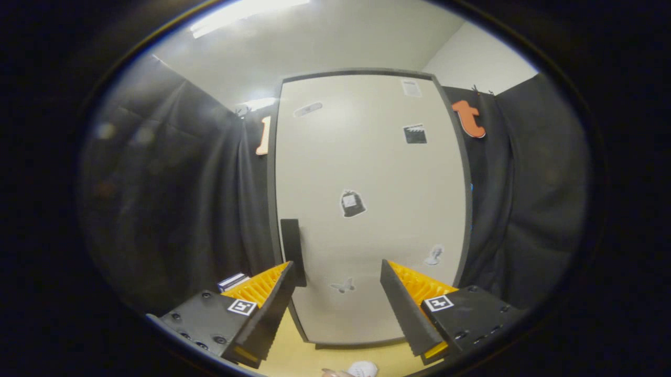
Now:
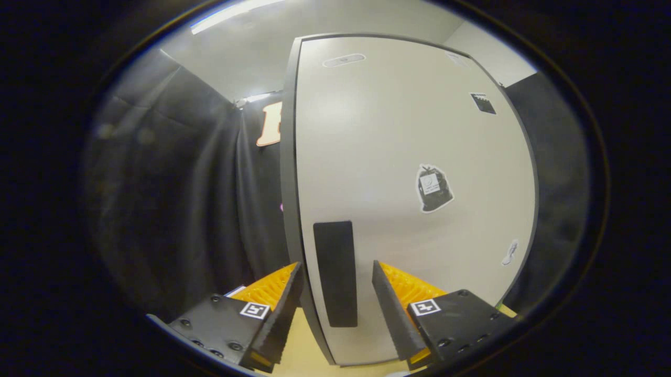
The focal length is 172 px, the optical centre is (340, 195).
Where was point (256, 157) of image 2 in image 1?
[255, 164]
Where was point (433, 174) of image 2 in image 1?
[352, 195]
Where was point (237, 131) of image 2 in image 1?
[239, 140]
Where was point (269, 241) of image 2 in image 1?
[264, 237]
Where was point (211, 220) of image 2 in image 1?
[216, 218]
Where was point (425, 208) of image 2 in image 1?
[346, 215]
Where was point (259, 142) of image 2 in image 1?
[257, 151]
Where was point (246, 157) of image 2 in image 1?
[246, 163]
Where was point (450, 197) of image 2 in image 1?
[363, 209]
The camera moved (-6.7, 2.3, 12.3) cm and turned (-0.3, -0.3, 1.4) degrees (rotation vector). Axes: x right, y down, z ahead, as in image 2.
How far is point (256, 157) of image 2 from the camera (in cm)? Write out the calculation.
Match in image 1: (255, 164)
Lens distortion: too large to triangulate
Estimated depth ≈ 74.8 cm
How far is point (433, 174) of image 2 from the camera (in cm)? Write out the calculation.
Match in image 1: (352, 195)
Lens distortion: too large to triangulate
Estimated depth ≈ 14.2 cm
